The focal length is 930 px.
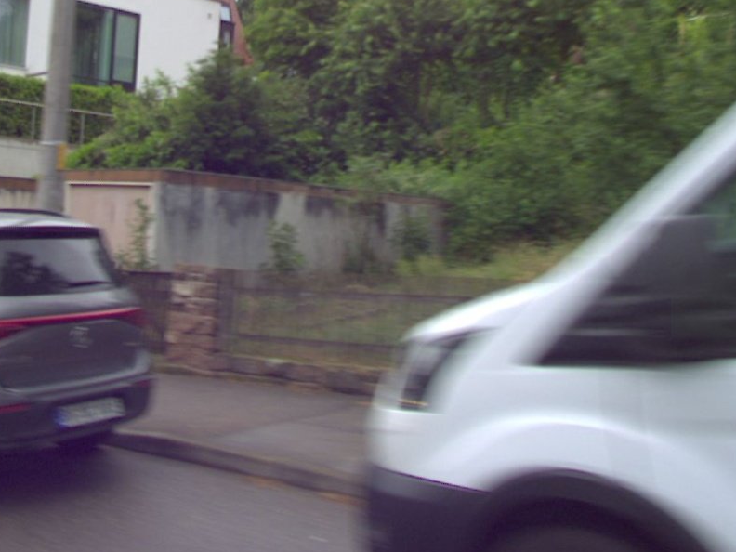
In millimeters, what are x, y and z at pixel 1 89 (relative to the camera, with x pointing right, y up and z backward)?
(-9570, 4741, -22906)

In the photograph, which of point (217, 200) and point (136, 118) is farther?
point (136, 118)

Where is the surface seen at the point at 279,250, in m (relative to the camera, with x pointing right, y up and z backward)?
(-1.34, 0.36, -13.74)

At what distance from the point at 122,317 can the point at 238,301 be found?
365cm

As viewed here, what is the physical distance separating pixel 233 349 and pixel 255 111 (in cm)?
1146

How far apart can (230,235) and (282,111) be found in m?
9.07

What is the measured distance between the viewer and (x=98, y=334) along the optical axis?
5.33 meters

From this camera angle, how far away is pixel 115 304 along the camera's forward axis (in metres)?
5.52

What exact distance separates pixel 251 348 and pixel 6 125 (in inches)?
641

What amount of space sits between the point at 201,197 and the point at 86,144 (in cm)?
1326

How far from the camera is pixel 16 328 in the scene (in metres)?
4.89

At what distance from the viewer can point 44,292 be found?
4958 mm

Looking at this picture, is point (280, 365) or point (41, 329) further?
point (280, 365)

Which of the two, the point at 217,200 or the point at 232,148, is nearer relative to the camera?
the point at 217,200

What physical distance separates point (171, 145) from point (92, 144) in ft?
20.4

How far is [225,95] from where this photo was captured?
19380mm

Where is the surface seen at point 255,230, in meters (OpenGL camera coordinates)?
(-1.65, 0.63, -13.43)

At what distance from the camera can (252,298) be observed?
9.03 meters

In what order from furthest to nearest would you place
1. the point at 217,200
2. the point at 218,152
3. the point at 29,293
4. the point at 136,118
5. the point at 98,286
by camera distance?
the point at 136,118 → the point at 218,152 → the point at 217,200 → the point at 98,286 → the point at 29,293

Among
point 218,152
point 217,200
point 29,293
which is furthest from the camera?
point 218,152

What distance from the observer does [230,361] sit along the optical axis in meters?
9.05

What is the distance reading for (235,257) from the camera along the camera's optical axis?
43.1 feet

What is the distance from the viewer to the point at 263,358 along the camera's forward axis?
9.06 metres
